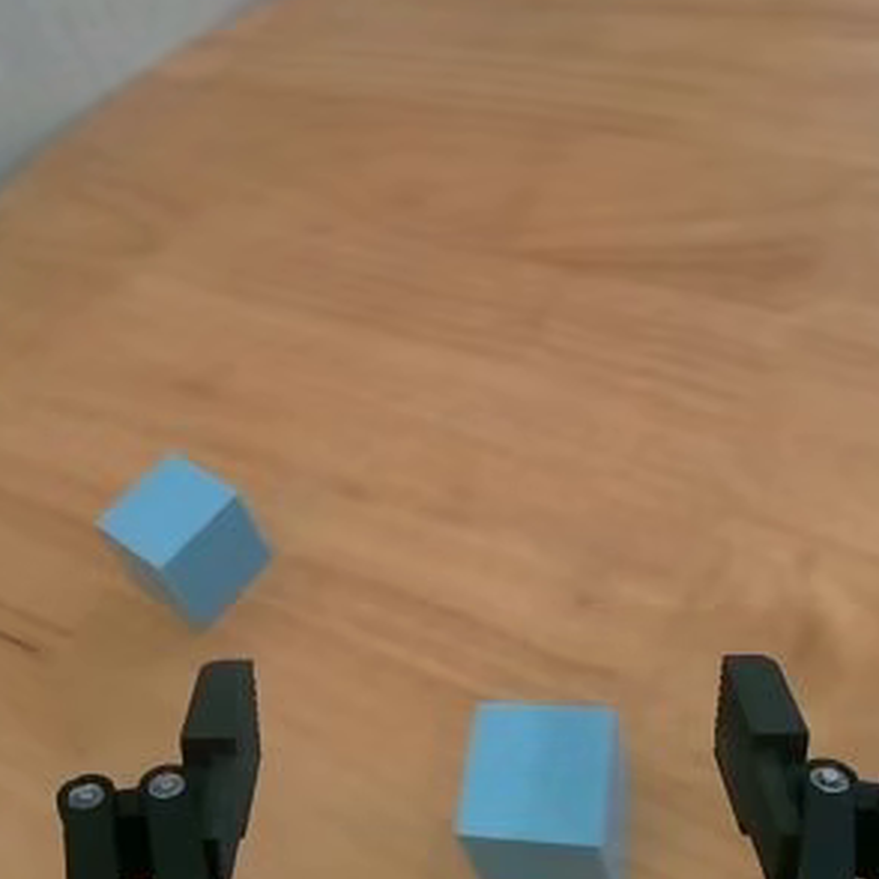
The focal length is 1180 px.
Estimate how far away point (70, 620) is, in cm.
34.1
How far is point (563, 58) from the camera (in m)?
0.491
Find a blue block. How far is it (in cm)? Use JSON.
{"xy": [183, 536], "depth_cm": 31.2}
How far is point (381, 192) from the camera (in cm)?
45.5
